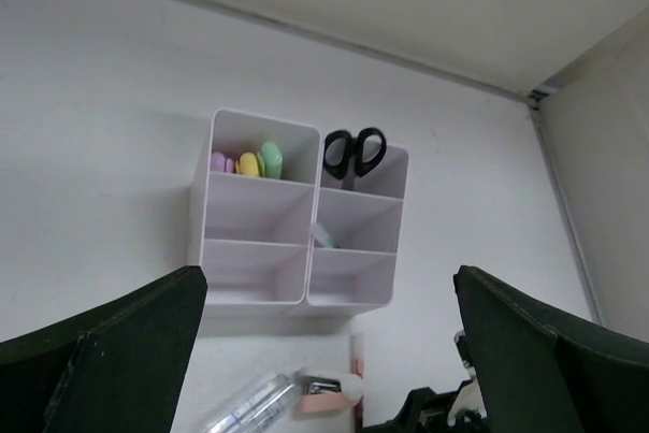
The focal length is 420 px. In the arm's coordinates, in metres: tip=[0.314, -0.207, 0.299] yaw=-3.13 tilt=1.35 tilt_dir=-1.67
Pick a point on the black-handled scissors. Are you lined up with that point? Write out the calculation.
Black-handled scissors: at (355, 146)
Spot straight below the gripper: (194, 365)
Gap right in the image ≈ 0.097 m
Gap up in the image ≈ 0.187 m
Image right, in the arm's axes = (cos(yaw), sin(yaw)) = (cos(-3.13), sin(-3.13)) = (-1.000, -0.012)
Image up, in the arm's axes = (-sin(yaw), cos(yaw)) = (0.012, -1.000)
Move = gap right × image right + gap up × image up = 0.097 × (-1.000, -0.012) + 0.187 × (0.012, -1.000) = (-0.095, -0.188) m
Goal = tip + move = (0.314, -0.207) + (-0.095, -0.188) = (0.219, -0.395) m
Length of the move = √((-0.095)² + (-0.188)²) = 0.211 m
Lined up (within 0.02 m)? 0.211 ≥ 0.02, so no
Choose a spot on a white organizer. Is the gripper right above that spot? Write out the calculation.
White organizer: at (251, 244)
Spot straight below the gripper: (194, 365)
Gap right in the image ≈ 0.020 m
Gap up in the image ≈ 0.089 m
Image right, in the arm's axes = (cos(yaw), sin(yaw)) = (cos(-3.13), sin(-3.13)) = (-1.000, -0.012)
Image up, in the arm's axes = (-sin(yaw), cos(yaw)) = (0.012, -1.000)
Move = gap right × image right + gap up × image up = 0.020 × (-1.000, -0.012) + 0.089 × (0.012, -1.000) = (-0.019, -0.089) m
Goal = tip + move = (0.314, -0.207) + (-0.019, -0.089) = (0.295, -0.296) m
Length of the move = √((-0.019)² + (-0.089)²) = 0.091 m
Lined up (within 0.02 m)? 0.091 ≥ 0.02, so no
